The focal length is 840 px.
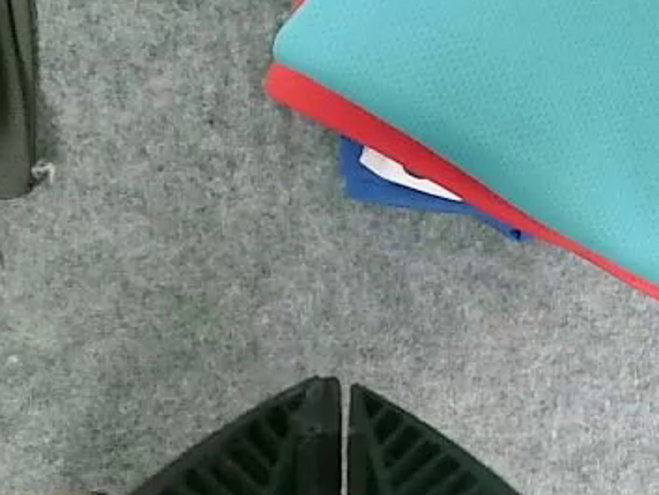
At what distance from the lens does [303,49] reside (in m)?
0.178

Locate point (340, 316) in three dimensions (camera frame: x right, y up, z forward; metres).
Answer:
(0.003, -0.021, 0.251)

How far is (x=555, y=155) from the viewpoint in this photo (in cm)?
17.1

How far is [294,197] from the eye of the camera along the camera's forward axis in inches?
9.54

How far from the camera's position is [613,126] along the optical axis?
0.552 feet

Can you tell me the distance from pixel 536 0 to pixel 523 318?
115mm

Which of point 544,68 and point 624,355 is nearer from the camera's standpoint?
point 544,68

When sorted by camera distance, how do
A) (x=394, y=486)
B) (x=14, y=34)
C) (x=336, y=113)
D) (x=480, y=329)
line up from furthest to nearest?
(x=480, y=329)
(x=14, y=34)
(x=336, y=113)
(x=394, y=486)

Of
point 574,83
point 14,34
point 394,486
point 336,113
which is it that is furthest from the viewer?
point 14,34

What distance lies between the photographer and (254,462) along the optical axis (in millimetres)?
115

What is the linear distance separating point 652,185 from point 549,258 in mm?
85

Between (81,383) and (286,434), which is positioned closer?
(286,434)

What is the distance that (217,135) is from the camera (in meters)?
0.237

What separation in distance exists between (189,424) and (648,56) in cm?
16.5

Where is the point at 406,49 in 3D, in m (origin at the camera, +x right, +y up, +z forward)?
(0.016, 0.041, 0.172)

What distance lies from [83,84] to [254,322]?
0.080 meters

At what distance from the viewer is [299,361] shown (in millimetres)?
252

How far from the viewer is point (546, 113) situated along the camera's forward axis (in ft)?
0.557

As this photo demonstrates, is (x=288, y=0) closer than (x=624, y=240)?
No

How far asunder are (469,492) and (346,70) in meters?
0.099

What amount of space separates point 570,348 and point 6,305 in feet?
0.546

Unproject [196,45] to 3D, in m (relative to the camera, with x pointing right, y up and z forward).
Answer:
(-0.035, 0.054, 0.232)

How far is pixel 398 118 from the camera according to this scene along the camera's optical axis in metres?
0.177
